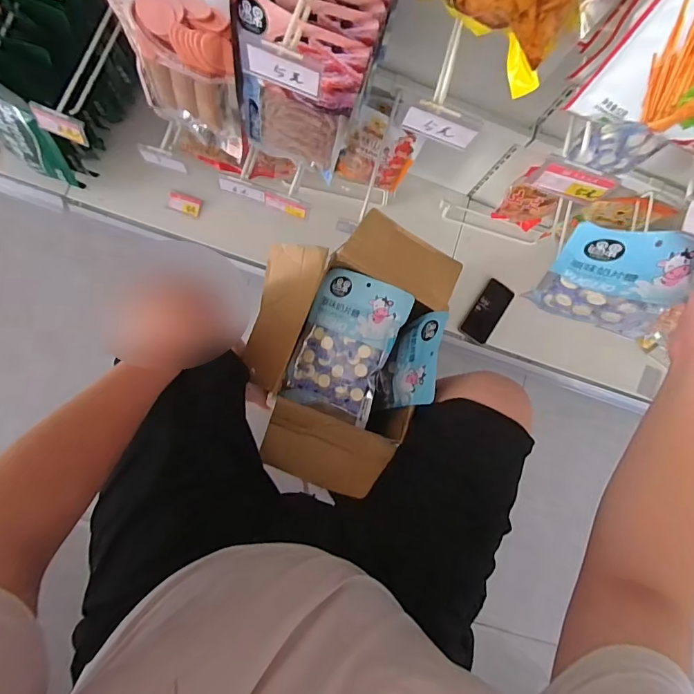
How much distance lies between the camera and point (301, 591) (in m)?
0.40

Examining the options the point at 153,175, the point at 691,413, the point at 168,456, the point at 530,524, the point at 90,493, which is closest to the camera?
the point at 90,493

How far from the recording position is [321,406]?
2.402 ft

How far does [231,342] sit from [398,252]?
31.3 centimetres

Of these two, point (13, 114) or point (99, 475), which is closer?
point (99, 475)

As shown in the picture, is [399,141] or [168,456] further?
[399,141]

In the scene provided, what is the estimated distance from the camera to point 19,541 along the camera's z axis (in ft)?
1.03

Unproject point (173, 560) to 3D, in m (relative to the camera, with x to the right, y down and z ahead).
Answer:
(-0.195, 0.240, 0.488)

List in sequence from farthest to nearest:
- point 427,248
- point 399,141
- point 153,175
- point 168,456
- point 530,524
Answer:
point 530,524 → point 153,175 → point 399,141 → point 427,248 → point 168,456

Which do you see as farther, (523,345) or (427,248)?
(523,345)

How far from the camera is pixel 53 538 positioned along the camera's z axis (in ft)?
1.13

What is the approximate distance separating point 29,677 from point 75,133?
71.6 centimetres

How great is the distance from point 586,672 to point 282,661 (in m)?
0.24

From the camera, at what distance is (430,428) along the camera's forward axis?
616mm

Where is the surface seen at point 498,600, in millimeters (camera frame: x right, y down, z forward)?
(393, 659, 1131)

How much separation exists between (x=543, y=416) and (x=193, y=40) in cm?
113.6

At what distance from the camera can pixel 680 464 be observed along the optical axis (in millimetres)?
429

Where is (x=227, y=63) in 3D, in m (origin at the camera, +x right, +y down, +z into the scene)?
(-0.140, -0.331, 0.509)

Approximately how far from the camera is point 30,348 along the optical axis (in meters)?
1.27

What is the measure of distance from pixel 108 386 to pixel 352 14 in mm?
454

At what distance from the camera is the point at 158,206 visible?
3.478ft

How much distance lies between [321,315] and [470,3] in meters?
0.47

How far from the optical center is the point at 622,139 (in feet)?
2.05
